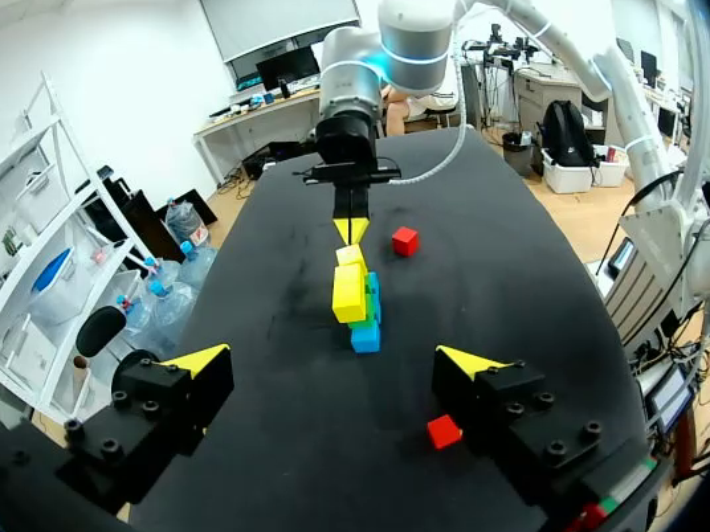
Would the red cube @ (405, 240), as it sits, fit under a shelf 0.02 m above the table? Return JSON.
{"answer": false}
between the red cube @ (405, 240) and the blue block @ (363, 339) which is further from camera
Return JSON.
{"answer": "red cube"}
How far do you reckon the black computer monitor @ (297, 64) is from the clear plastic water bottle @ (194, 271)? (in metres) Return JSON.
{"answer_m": 2.44}
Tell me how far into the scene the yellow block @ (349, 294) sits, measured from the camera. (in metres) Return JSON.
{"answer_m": 0.30}
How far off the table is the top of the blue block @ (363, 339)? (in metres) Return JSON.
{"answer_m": 0.03}
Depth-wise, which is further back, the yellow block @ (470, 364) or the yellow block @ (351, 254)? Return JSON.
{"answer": "yellow block @ (351, 254)"}
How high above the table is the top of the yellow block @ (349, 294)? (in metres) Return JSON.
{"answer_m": 0.09}
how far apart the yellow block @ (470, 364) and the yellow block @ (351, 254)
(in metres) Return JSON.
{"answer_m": 0.27}
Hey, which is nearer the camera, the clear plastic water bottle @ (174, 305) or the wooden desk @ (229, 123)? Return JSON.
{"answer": "clear plastic water bottle"}
